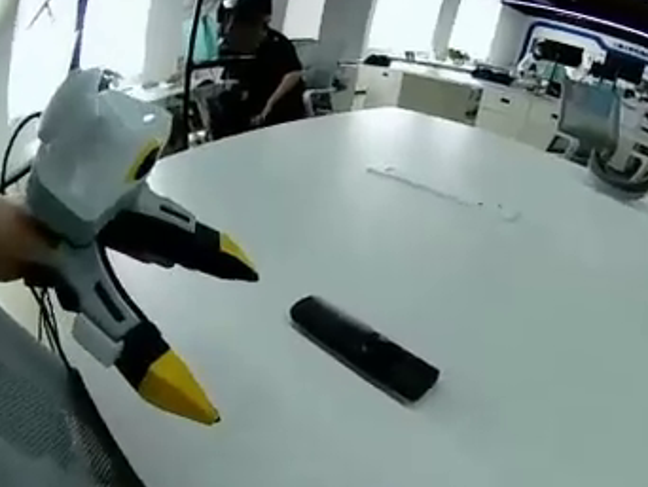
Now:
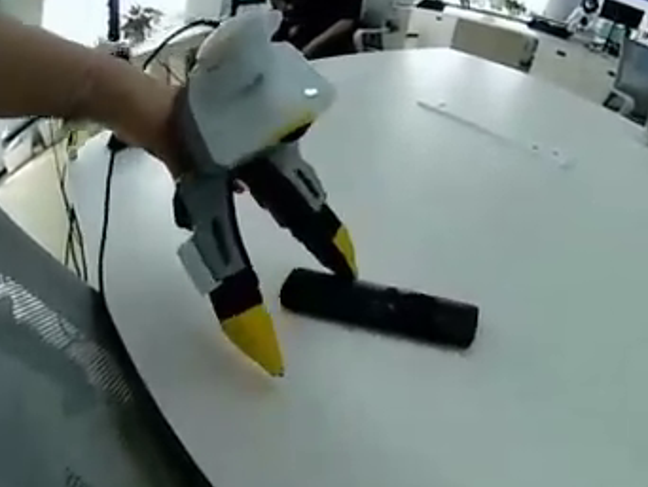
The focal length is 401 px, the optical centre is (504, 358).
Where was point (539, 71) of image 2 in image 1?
[484, 121]
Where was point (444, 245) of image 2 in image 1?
[399, 311]
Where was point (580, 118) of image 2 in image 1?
[526, 167]
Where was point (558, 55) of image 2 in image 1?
[502, 103]
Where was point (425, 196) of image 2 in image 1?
[378, 263]
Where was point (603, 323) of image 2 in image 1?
[557, 370]
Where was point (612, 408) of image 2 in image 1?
[572, 450]
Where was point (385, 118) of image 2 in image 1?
[337, 186]
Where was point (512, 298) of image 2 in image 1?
[467, 356]
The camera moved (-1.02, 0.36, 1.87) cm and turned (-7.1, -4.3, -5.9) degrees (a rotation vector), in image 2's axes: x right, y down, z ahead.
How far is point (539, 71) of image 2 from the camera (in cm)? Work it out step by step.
Match in image 1: (484, 121)
Lens distortion: too large to triangulate
Depth ~ 229.7 cm
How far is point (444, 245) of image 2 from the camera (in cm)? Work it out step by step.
Match in image 1: (399, 311)
Lens distortion: small
Corrected for the turn = (399, 311) rotated by (7.1, 4.3, 5.9) degrees = (436, 252)
Parallax in x = 436 - 444 = -8 px, too small to triangulate
Depth ~ 36.1 cm
